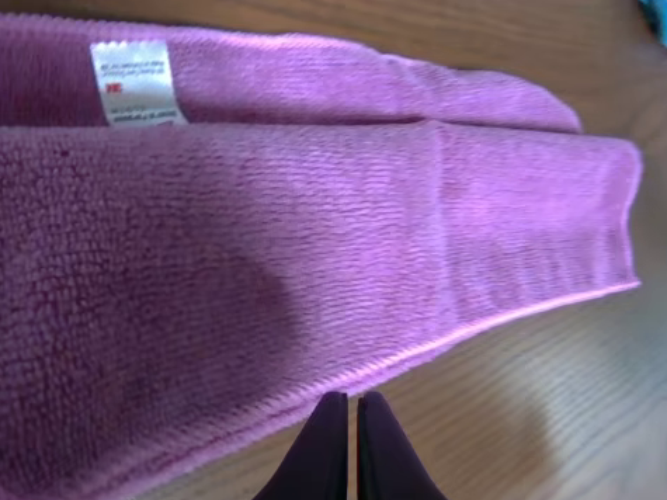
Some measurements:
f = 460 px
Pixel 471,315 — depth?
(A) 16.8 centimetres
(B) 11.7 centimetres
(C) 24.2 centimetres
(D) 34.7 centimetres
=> (A)
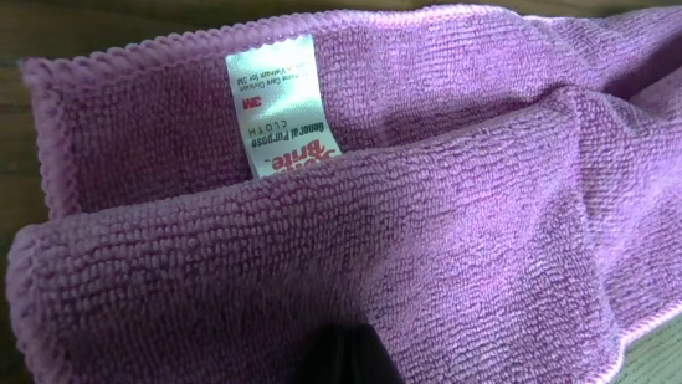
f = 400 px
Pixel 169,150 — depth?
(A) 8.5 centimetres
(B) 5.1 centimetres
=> (A)
